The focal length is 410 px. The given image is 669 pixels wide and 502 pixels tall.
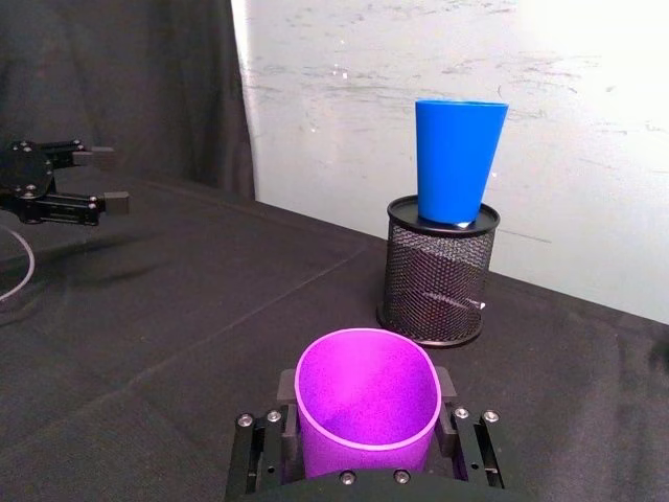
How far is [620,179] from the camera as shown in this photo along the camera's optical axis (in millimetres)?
571

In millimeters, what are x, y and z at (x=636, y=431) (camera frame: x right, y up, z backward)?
(186, -111, -251)

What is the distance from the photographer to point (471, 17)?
0.63m

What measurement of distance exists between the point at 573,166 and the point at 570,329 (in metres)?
0.35

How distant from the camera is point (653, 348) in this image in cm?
32.8

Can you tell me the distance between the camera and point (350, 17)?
2.520 feet

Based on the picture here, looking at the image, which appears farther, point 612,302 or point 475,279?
point 612,302

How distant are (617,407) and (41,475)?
1.130 ft

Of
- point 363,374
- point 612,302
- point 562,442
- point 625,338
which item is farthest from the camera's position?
point 612,302

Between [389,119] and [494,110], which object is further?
[389,119]

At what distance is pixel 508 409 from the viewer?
264 mm

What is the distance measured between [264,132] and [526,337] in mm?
843

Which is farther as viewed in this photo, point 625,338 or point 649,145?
point 649,145

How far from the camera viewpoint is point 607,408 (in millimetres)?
267

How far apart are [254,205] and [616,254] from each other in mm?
549

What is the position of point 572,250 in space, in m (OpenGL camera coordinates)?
(0.375, 0.002, -0.643)

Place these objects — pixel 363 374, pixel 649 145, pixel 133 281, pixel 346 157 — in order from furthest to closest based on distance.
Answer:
pixel 346 157 → pixel 649 145 → pixel 133 281 → pixel 363 374

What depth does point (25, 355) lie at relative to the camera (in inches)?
11.89

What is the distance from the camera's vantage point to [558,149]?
23.99 inches

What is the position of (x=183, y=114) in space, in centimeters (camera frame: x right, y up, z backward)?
(-32.9, 30.0, -89.5)

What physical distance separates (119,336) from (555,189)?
2.027 feet

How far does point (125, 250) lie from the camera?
48.0 centimetres

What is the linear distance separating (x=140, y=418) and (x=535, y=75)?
650 mm
